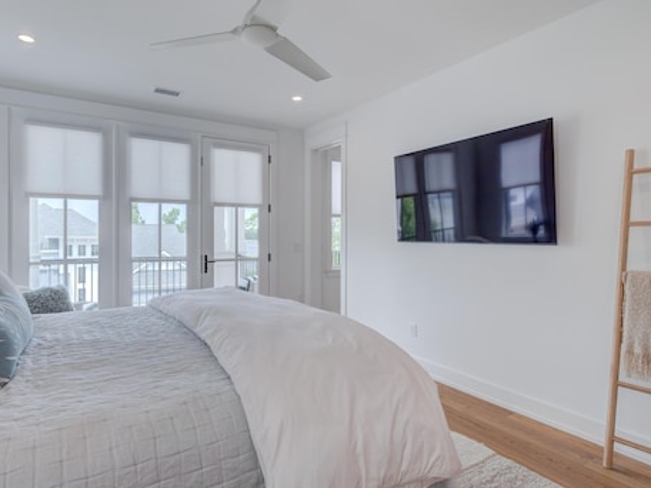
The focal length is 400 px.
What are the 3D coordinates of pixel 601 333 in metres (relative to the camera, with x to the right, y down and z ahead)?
(1.66, 0.54, 2.53)

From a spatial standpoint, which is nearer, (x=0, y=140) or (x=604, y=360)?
(x=604, y=360)

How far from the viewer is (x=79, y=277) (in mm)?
3774

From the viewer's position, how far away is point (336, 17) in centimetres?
255

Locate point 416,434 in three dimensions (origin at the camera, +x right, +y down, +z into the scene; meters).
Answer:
(0.28, 0.61, 1.30)

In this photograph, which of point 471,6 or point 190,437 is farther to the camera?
point 471,6

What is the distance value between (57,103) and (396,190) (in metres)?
3.34

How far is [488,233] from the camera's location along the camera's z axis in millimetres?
3025

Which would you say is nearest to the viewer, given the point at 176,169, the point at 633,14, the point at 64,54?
the point at 633,14

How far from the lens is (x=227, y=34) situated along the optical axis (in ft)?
6.69

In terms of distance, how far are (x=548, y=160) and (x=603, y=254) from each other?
0.66 m

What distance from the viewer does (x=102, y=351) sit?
1531 mm

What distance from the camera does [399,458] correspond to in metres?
1.24

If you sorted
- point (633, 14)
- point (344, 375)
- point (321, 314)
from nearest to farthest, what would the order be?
point (344, 375)
point (321, 314)
point (633, 14)

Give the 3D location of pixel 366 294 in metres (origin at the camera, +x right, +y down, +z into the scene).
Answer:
(0.41, 0.54, 4.26)

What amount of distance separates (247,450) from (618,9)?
3.02m

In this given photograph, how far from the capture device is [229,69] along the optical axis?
10.7 ft

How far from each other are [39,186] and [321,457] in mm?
3832

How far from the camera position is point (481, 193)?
9.99 feet

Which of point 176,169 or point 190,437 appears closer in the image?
point 190,437

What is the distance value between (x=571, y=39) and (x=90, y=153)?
4.10 meters

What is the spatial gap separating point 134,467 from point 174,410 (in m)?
0.17

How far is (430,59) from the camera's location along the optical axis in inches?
126
